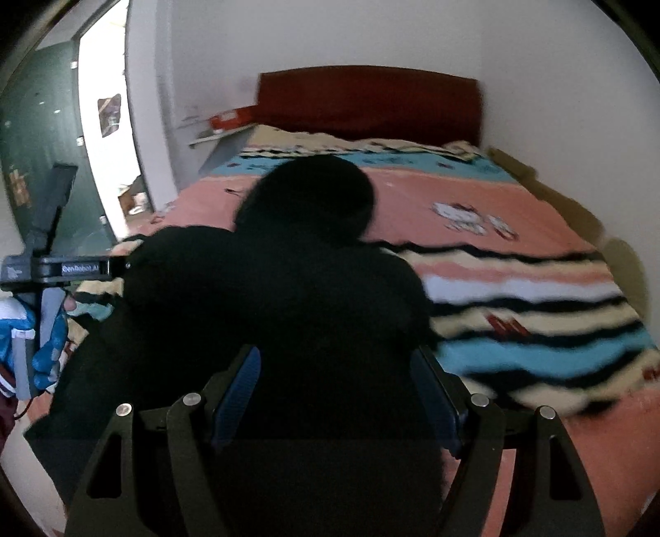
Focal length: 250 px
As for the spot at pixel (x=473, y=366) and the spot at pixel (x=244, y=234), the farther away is the spot at pixel (x=244, y=234).
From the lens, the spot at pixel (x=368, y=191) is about 50.7 cm away.
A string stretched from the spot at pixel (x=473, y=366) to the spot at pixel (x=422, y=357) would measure 19.4 cm.
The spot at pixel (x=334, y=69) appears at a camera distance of 115.4 cm.
